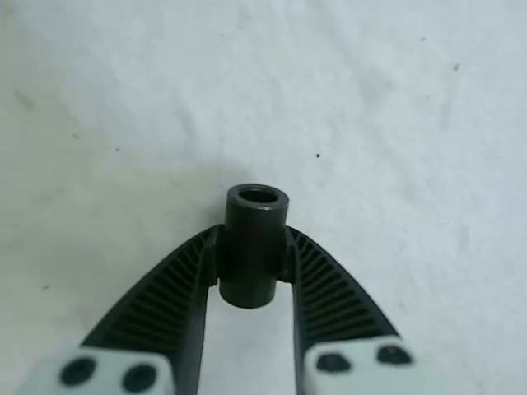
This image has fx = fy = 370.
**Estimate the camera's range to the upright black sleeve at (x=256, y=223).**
Approx. 0.111 m

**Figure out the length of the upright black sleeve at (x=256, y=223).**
Approx. 0.041 m

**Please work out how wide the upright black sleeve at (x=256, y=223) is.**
Approx. 0.020 m

